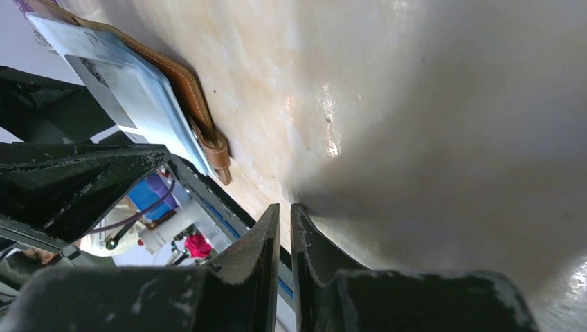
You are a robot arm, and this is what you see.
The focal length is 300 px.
What's the camera depth reading for point (384, 201)? No need to be exact.
Answer:
Point (384, 201) appears at a camera distance of 0.09 m.
Tell me the distance between the camera and point (23, 43). No need to be exact.
Answer:
Point (23, 43) has a depth from the camera of 0.57 m.
Depth of point (390, 232) from the viewer? No need to be exact.
Answer:
In camera coordinates, point (390, 232) has a depth of 0.10 m.
Which is closer to the camera if you compare point (401, 138) and point (4, 181)?
Answer:
Out of point (401, 138) and point (4, 181), closest to the camera is point (401, 138).
